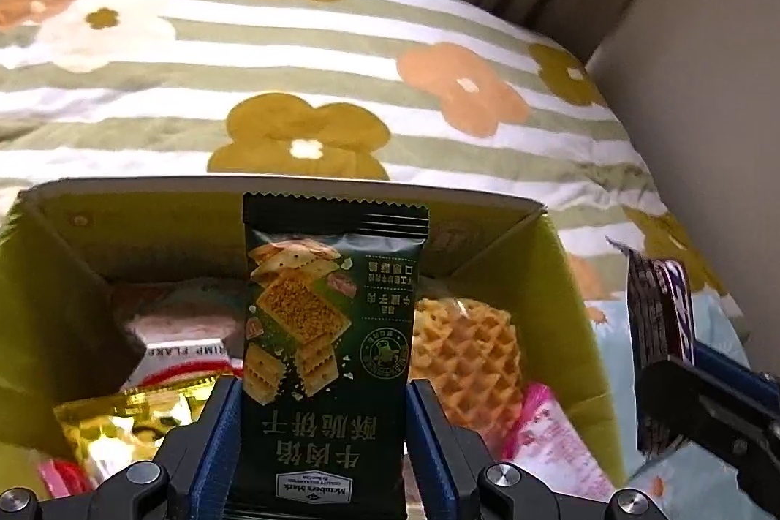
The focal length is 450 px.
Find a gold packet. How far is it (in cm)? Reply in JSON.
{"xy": [129, 421], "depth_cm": 17.9}
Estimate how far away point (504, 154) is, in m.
0.75
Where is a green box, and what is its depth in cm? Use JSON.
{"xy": [4, 297], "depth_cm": 17.6}
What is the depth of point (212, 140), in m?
0.64
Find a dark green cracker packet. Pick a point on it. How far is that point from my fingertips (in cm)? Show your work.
Where the fingertips would meet: at (324, 395), depth ≈ 13.1 cm
Dark green cracker packet: at (333, 355), depth ≈ 10.9 cm
Ahead = object depth − fingertip depth = 10.9 − 13.1 = -2.2 cm
Right of the fingertips ≈ 0.2 cm
Down from the fingertips ≈ -1.6 cm
Total distance = √(ahead² + right² + down²) = √((-2.2)² + 0.2² + (-1.6)²) = 2.7 cm
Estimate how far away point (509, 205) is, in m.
0.25
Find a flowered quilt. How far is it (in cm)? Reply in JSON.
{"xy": [194, 70], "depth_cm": 69.8}
